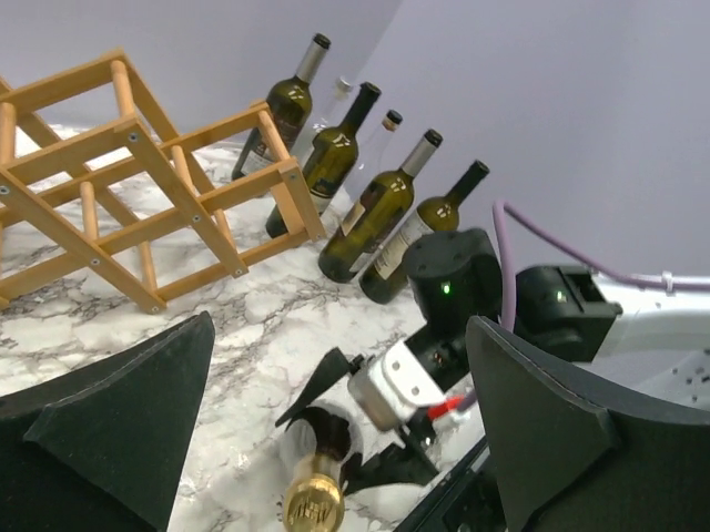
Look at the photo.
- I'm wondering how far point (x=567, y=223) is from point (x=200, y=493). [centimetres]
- around 69.4 centimetres
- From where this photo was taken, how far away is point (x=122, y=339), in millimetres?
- around 471 millimetres
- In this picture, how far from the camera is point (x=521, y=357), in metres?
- around 0.104 metres
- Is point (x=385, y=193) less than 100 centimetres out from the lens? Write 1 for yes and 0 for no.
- 1
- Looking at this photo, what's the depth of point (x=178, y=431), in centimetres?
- around 12.0 centimetres
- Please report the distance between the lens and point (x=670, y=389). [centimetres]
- around 45.0 centimetres
